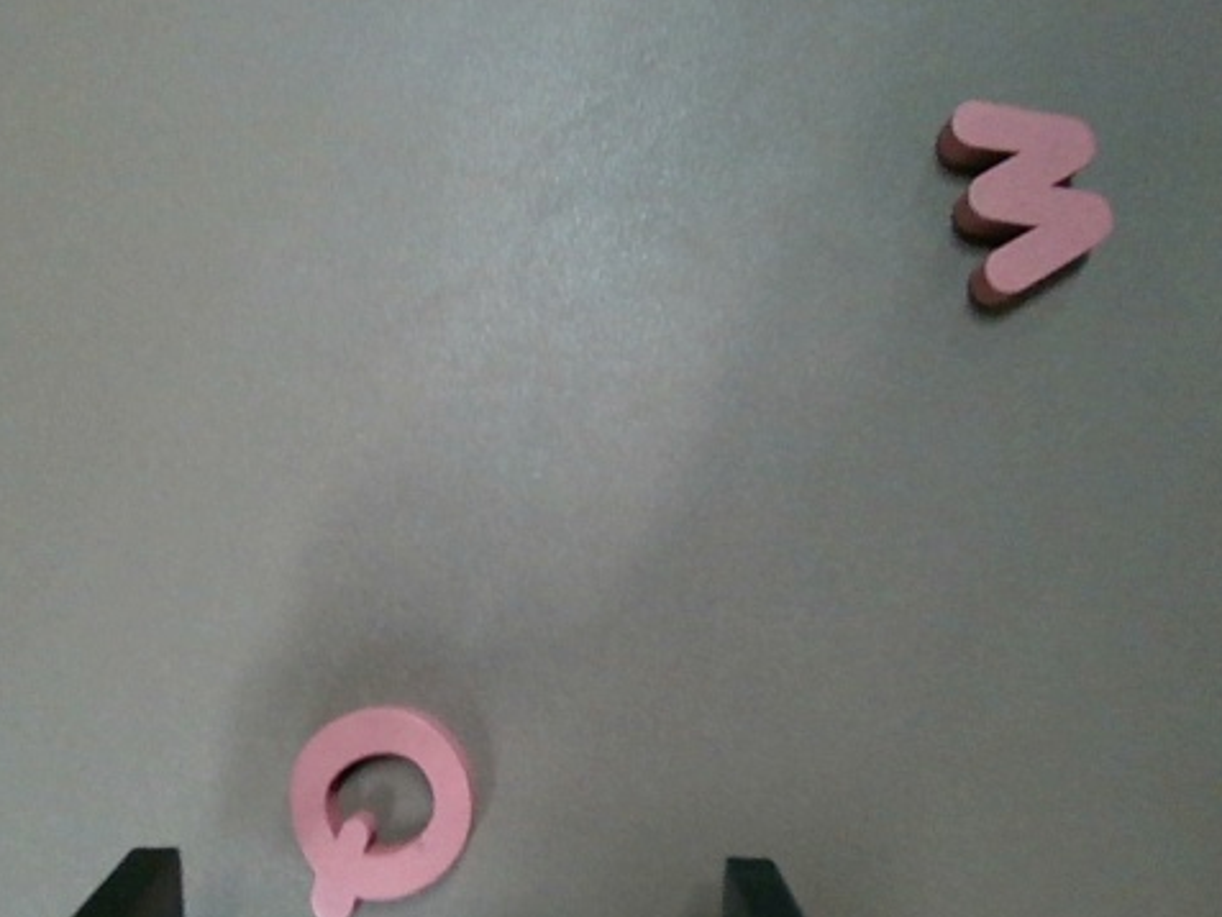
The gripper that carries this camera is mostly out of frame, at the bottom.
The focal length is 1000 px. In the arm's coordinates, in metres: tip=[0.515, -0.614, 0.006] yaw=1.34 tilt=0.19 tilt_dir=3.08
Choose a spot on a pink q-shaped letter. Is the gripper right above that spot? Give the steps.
Pink q-shaped letter: at (357, 869)
Going straight down, the gripper lands at: (460, 890)
Offset right in the picture ≈ -0.018 m
Offset up in the picture ≈ 0.005 m
Picture right, in the arm's axes = (cos(yaw), sin(yaw)) = (cos(1.34), sin(1.34)) = (0.229, 0.973)
Picture up, in the arm's axes = (-sin(yaw), cos(yaw)) = (-0.973, 0.229)
Move = offset right × picture right + offset up × picture up = -0.018 × (0.229, 0.973) + 0.005 × (-0.973, 0.229) = (-0.009, -0.016) m
Target = tip + move = (0.515, -0.614) + (-0.009, -0.016) = (0.506, -0.630) m
Length of the move = √((-0.009)² + (-0.016)²) = 0.018 m
Lined up (within 0.02 m)? 0.018 < 0.02, so yes
